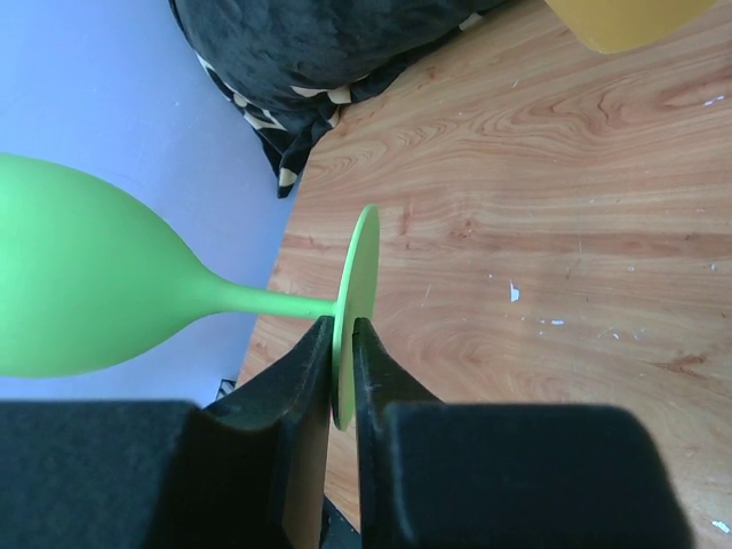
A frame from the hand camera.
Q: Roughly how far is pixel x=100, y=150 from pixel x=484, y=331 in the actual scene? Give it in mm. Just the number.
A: 597
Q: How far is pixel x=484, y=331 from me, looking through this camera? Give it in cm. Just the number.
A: 33
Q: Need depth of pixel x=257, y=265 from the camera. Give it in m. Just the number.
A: 0.77
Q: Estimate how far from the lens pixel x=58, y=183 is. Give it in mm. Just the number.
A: 145
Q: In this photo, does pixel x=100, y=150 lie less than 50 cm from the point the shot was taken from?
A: no
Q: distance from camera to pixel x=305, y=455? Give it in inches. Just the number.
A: 3
